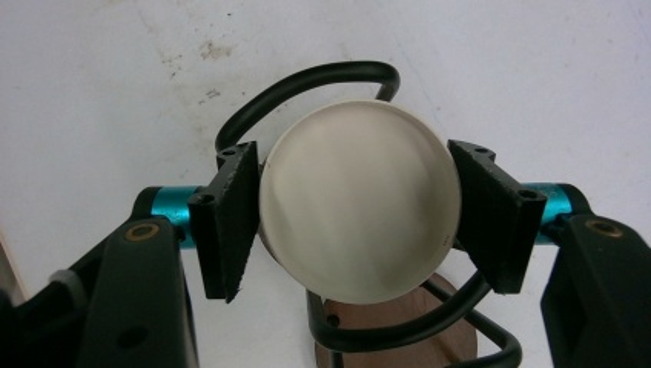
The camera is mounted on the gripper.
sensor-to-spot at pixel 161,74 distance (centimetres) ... 23.1
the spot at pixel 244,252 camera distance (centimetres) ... 9.2
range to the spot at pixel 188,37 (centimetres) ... 23.3
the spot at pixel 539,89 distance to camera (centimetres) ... 24.7
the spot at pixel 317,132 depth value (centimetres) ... 9.3
